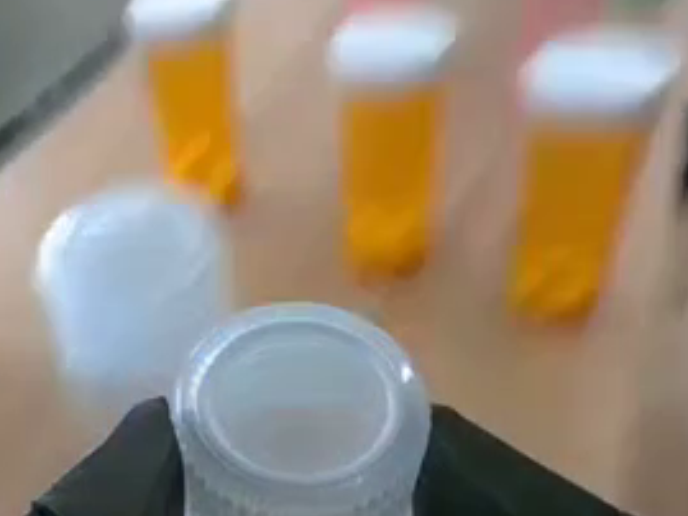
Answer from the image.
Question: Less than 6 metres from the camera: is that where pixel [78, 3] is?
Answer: yes

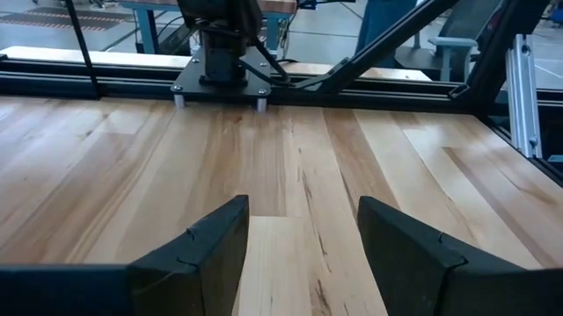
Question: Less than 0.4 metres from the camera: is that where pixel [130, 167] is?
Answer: yes

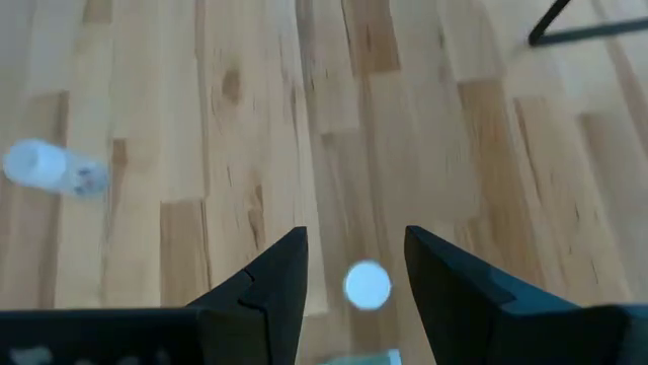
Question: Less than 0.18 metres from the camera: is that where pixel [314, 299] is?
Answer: no

